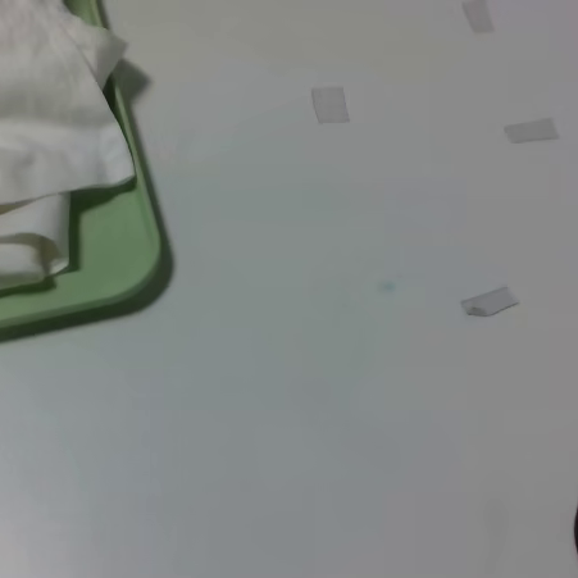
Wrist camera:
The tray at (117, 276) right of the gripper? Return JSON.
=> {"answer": false}
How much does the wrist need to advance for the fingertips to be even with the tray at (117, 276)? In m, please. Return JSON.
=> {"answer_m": 0.284}
